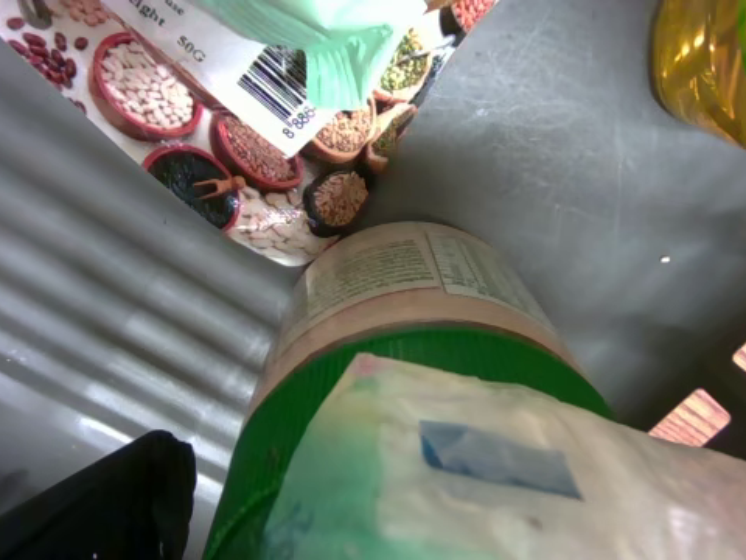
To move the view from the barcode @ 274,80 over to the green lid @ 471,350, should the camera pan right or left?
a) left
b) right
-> b) right
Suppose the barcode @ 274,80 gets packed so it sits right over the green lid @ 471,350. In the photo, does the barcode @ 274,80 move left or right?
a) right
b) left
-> a) right
